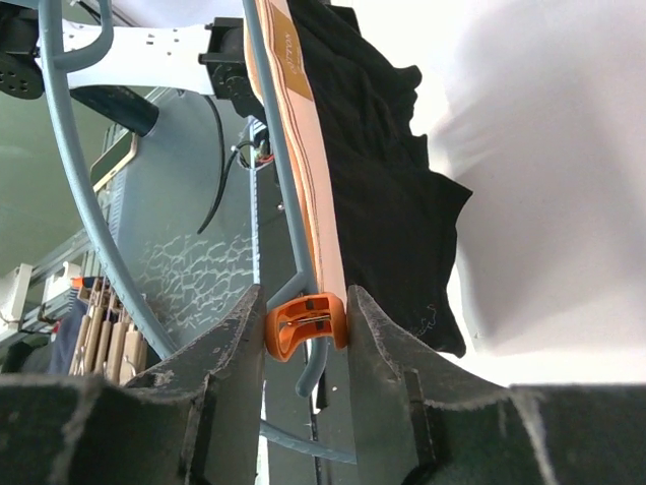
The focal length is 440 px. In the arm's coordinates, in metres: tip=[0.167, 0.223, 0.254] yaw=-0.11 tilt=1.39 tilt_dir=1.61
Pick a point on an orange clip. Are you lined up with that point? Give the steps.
Orange clip: pixel (305, 319)
Where the gripper would land if it went straight down: (521, 378)
Offset right in the picture ≈ 0.010 m (as if seen from straight overhead; perspective puts the point's pixel left of the landing spot)
Offset up in the picture ≈ -0.014 m (as if seen from straight overhead; perspective puts the point's pixel above the landing spot)
Picture right, in the arm's axes = (cos(yaw), sin(yaw)) = (cos(-0.11), sin(-0.11)) = (0.994, -0.110)
Picture up, in the arm's axes = (-sin(yaw), cos(yaw)) = (0.110, 0.994)
Move = offset right · picture right + offset up · picture up = 0.010 · (0.994, -0.110) + (-0.014) · (0.110, 0.994) = (0.008, -0.015) m
Goal = tip + move = (0.167, 0.223) + (0.008, -0.015) = (0.175, 0.208) m
Length of the move = √(0.008² + (-0.015)²) = 0.017 m
Lined up (within 0.02 m)? 0.017 < 0.02, so yes
